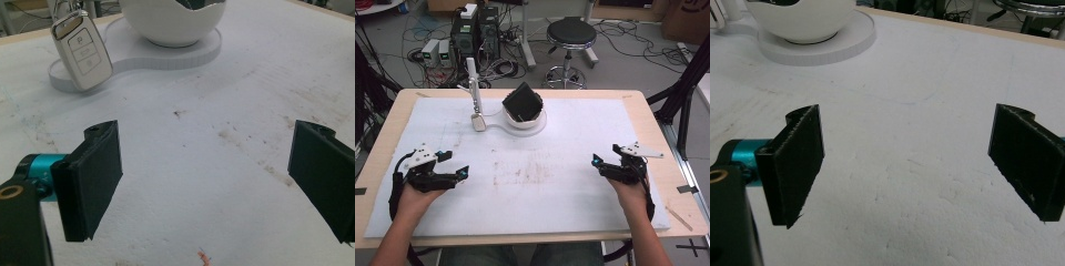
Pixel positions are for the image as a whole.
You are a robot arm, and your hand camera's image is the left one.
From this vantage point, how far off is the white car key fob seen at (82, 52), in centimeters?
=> Roughly 23.3cm.
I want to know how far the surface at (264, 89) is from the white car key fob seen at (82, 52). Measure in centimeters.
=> Roughly 20.4cm in a straight line.
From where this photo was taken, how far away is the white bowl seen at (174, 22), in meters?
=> 0.272m or so.
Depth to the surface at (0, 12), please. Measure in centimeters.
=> It's 143.4cm away.
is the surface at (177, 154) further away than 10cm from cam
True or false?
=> true
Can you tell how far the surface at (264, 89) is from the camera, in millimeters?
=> 285mm or so.
